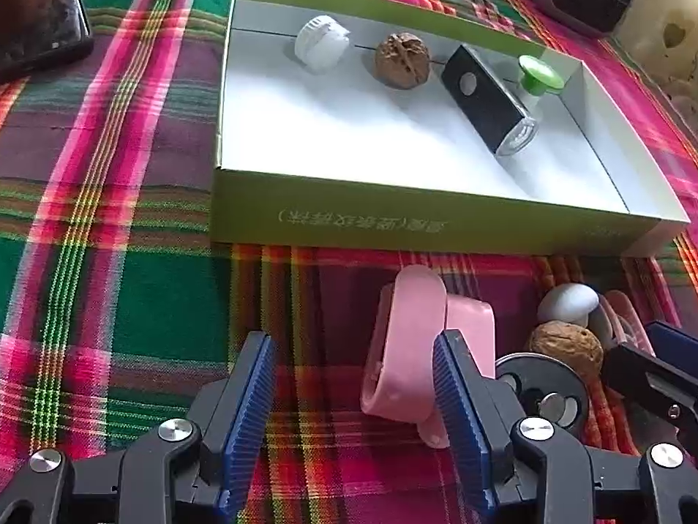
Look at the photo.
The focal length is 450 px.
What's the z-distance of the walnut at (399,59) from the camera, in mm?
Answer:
Roughly 222 mm.
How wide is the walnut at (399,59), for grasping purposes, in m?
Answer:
Roughly 0.029 m.
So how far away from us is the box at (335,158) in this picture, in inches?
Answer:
Roughly 7.5 in.
